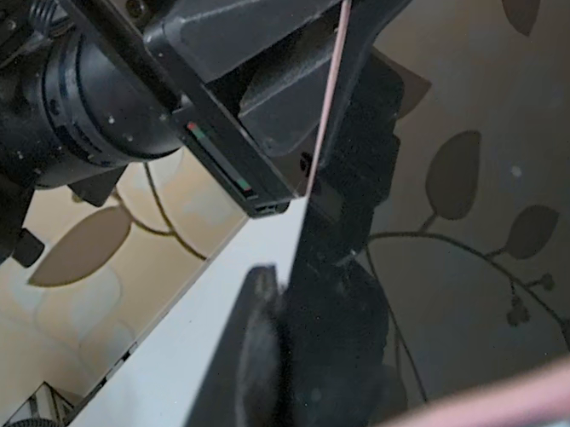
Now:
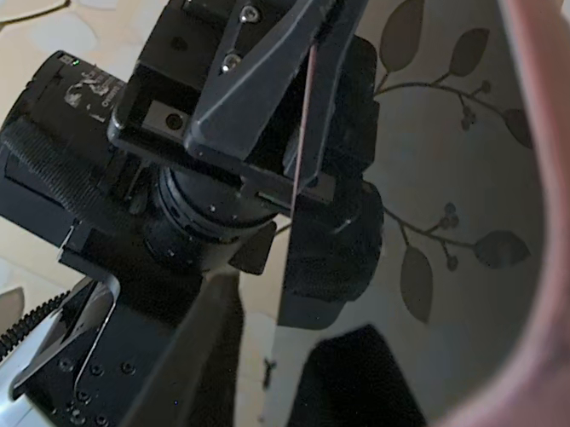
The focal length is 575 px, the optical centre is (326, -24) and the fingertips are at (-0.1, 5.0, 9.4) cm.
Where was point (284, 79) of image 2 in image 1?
[298, 18]
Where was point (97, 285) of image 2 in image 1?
out of view
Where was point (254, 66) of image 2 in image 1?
out of view
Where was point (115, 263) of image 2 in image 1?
out of view
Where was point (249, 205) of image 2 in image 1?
[162, 133]
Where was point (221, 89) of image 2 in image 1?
out of view
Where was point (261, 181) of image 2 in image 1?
[207, 113]
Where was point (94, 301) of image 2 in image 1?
out of view
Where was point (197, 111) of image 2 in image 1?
[178, 9]
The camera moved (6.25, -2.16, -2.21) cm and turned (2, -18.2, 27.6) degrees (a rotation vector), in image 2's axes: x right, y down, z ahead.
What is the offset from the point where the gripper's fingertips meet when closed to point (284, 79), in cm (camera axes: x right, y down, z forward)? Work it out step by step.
Same point in image 1: (298, 18)
Lens distortion: small
With the camera's turn undone = (298, 18) rotated by (-2, 18.2, -27.6) degrees = (507, 4)
Parallax in x = 507 - 284 = 223 px
Pixels from centre = 507 - 326 = 181 px
Depth = (focal length · move right - pixels from centre · move ahead) / parallax = (575 · 6.25 - 181 · (-2.21)) / 223 = (3593.75 - (-400.01)) / 223 = 3993.76 / 223 = 17.9 cm
Right of the camera ≈ -1.3 cm
Down from the camera ≈ 3.0 cm
From the fingertips = (right, down, depth) - fingertips = (-1.3, 3.0, 17.9) - (-0.1, 5.0, 9.4) = (-1.2, -2.0, 8.5) cm
Between the fingers? no
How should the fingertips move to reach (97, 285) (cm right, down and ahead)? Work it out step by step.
Same point in image 1: out of view, so can't triangulate
Estimated depth ≈ 29.1 cm
Right of the camera ≈ -11.7 cm
Down from the camera ≈ 14.7 cm
From the fingertips = (right, down, depth) - fingertips = (-11.7, 14.7, 29.1) - (-0.1, 5.0, 9.4) = (-11.6, 9.7, 19.7) cm
Between the fingers? no
